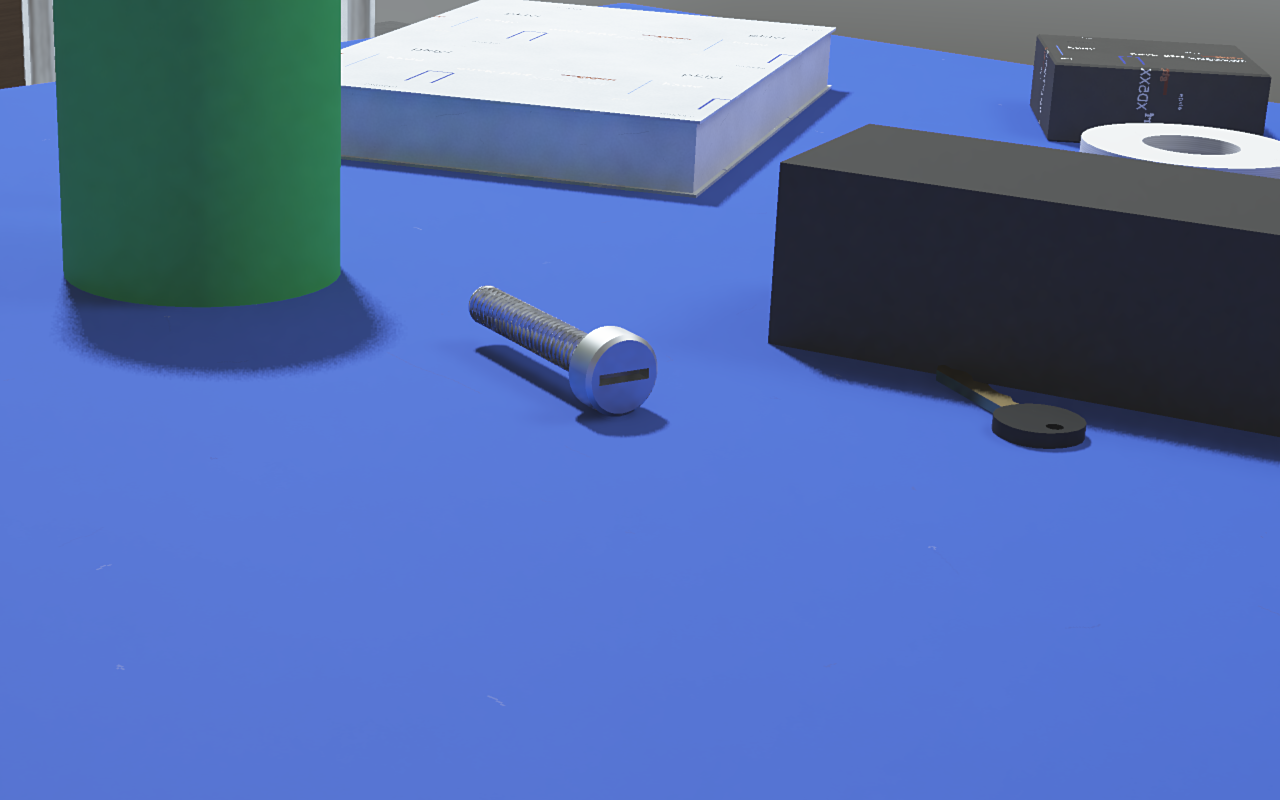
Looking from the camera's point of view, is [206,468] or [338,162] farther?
[338,162]

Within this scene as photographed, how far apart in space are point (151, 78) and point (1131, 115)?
40.6 cm

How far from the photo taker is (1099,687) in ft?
1.180

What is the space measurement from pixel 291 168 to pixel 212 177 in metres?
0.021

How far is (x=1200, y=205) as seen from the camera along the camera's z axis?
19.72 inches

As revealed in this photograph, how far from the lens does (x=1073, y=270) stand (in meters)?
0.499

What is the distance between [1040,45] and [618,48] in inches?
6.67

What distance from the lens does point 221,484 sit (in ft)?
1.410

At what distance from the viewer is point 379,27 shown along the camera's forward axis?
6.851m

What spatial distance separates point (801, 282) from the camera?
0.531 meters

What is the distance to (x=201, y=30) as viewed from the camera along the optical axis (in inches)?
20.67

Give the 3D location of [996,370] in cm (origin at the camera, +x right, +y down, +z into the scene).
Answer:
(8.5, -0.7, 51.4)

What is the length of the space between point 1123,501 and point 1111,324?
0.221 ft

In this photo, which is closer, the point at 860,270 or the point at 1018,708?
the point at 1018,708

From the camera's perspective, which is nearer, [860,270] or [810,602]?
[810,602]

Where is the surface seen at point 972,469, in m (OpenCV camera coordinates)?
(0.071, 0.015, 0.458)

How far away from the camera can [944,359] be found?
1.704ft
